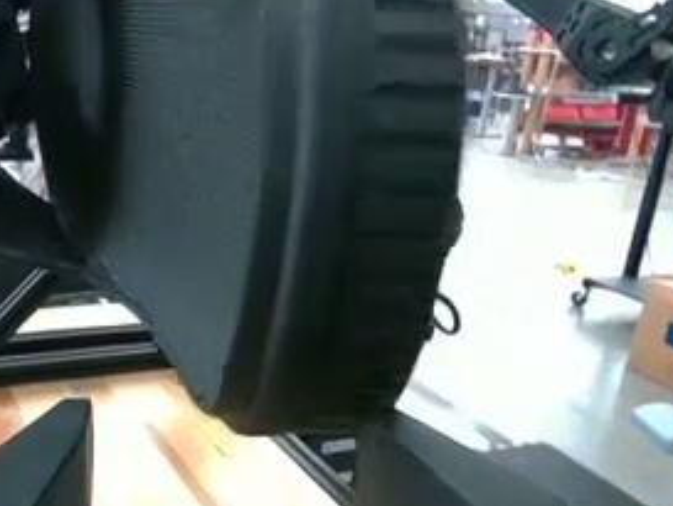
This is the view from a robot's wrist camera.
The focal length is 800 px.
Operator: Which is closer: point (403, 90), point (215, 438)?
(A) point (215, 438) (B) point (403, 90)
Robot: B
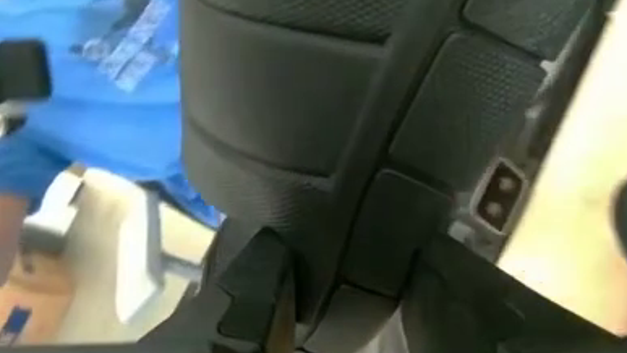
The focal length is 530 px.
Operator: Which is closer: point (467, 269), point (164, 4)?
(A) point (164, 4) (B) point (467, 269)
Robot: B
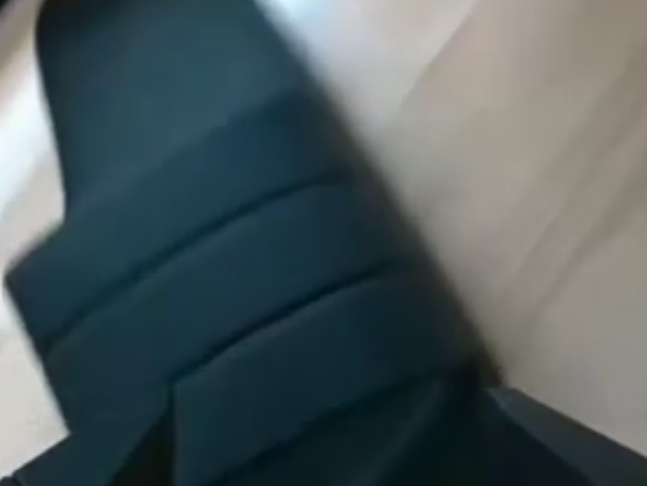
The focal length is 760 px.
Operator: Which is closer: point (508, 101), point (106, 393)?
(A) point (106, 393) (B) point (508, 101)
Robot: A
